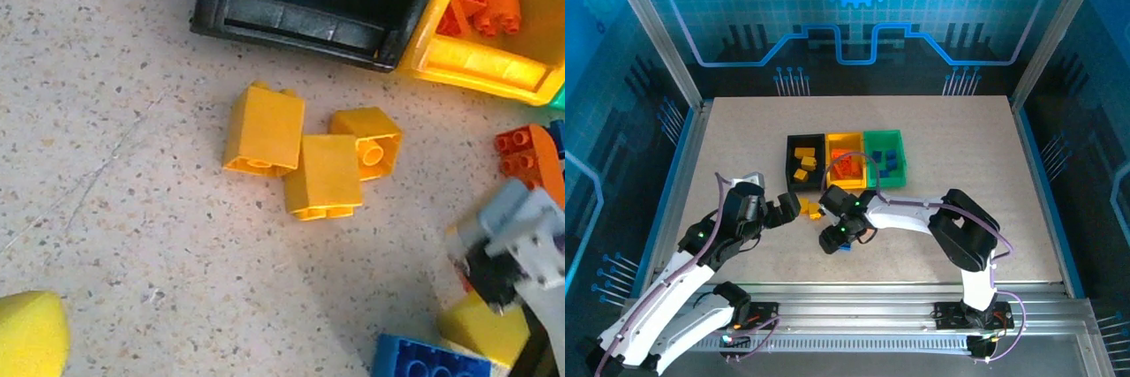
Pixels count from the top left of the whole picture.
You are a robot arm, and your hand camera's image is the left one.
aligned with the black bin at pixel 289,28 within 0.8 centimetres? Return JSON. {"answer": false}
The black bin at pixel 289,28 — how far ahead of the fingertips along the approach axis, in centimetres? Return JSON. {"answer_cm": 20.3}
